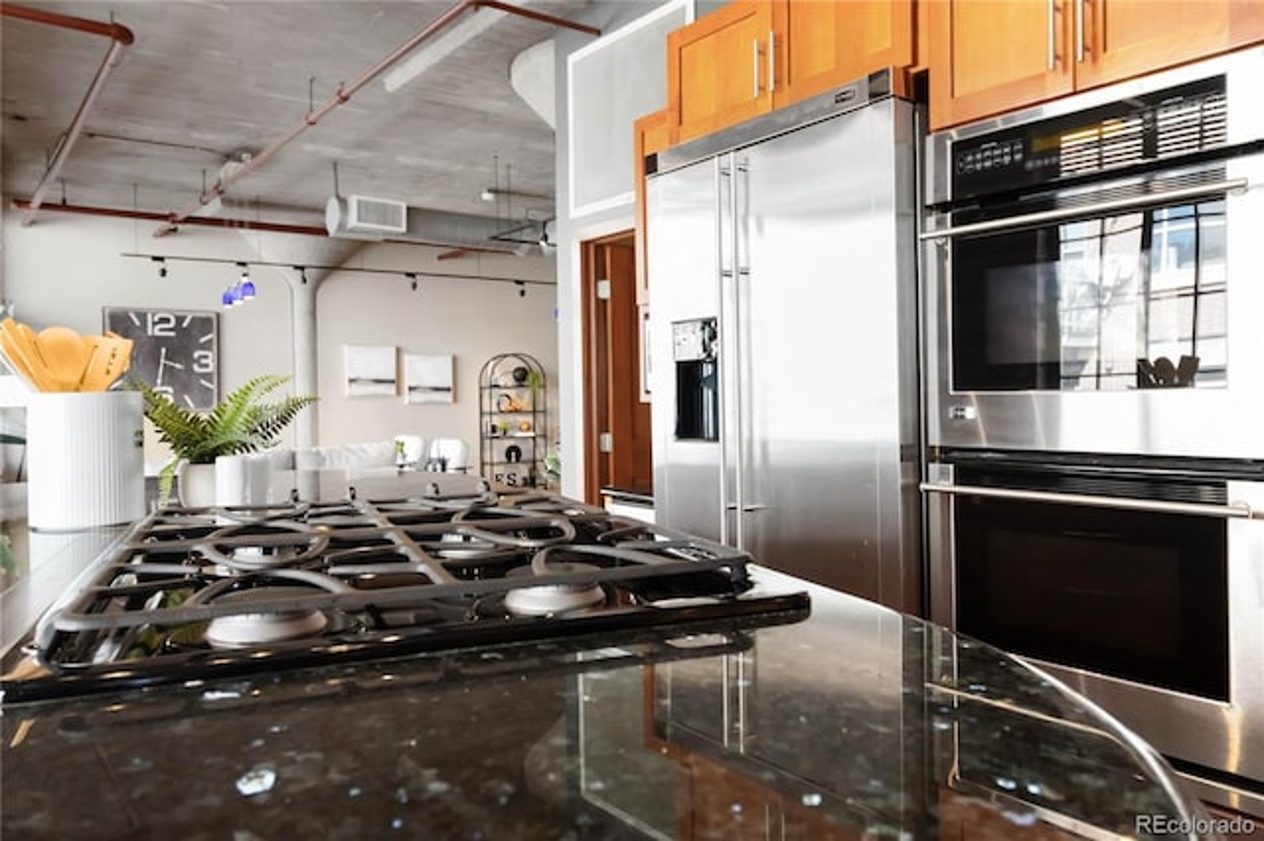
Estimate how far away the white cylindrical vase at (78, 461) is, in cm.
168.8
